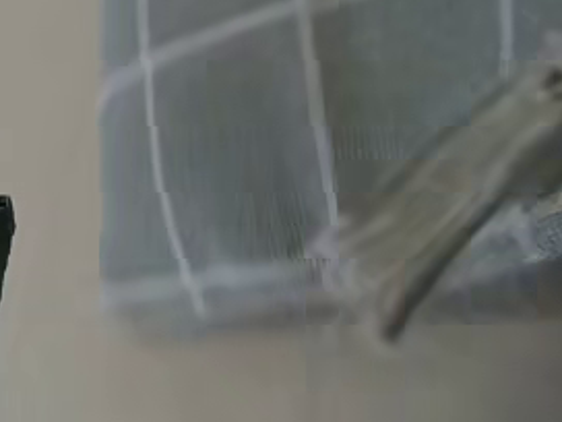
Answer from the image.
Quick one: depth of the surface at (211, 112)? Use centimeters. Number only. 13.8
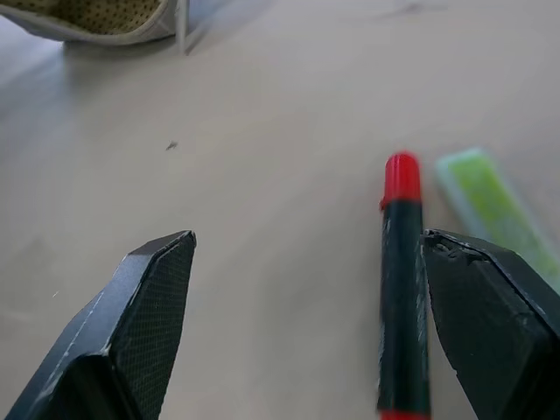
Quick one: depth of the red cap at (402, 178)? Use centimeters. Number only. 15.4
